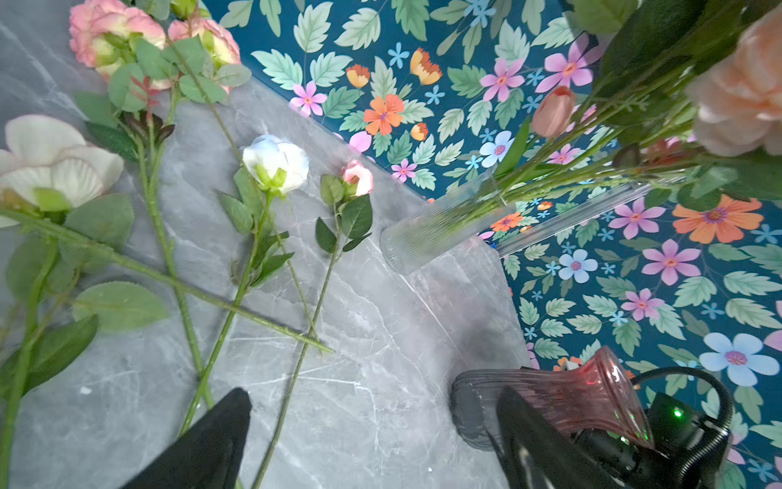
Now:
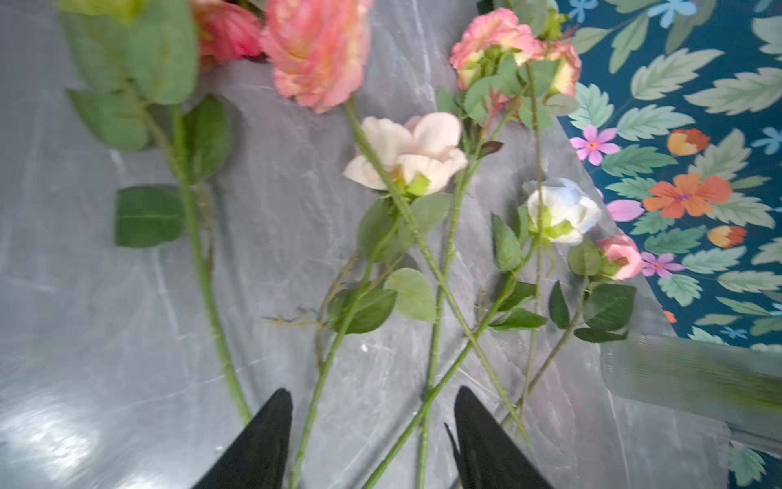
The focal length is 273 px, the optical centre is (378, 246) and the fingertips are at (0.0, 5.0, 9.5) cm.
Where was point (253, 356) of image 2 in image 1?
out of view
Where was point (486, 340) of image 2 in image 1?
[260, 299]
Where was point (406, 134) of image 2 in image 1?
[4, 152]
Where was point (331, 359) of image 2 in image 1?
[16, 431]
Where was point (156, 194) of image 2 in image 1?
out of view
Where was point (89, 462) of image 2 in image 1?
out of view
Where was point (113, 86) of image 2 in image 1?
out of view
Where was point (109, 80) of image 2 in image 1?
out of view
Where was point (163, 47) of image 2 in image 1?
out of view
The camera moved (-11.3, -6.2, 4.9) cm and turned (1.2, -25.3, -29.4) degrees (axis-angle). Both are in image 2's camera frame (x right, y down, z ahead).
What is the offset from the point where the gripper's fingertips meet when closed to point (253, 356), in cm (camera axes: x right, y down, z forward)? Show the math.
Same point in image 1: out of view, so can't triangulate
Depth: about 17.0 cm
Right of the camera: about -7.8 cm
Down from the camera: about 6.4 cm
Offset = (right, down, depth) - fingertips = (-7.8, 6.4, 17.0) - (0.0, 5.0, 9.5) = (-7.8, 1.4, 7.5) cm
Would closing now pinch that exact spot? no
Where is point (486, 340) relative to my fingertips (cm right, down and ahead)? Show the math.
Same point in image 1: (260, 299)
Lens distortion: small
With the camera's turn undone = (260, 299) rotated by (-1.2, 25.3, 29.4) degrees = (371, 269)
Shift in x = 371 - 486 = -115 px
Pixels from centre = 371 - 378 = -7 px
Depth = (focal length * move right - pixels from centre * move ahead) / shift = (273 * (-11.3) - (-7) * 4.9) / (-115) = (-3084.9 - (-34.3)) / (-115) = -3050.6 / (-115) = 26.5 cm
Right of the camera: about 10.6 cm
Down from the camera: about 8.6 cm
Offset = (right, down, depth) - fingertips = (10.6, 8.6, 26.5) - (0.0, 5.0, 9.5) = (10.6, 3.6, 17.0) cm
Would closing now pinch that exact spot? no
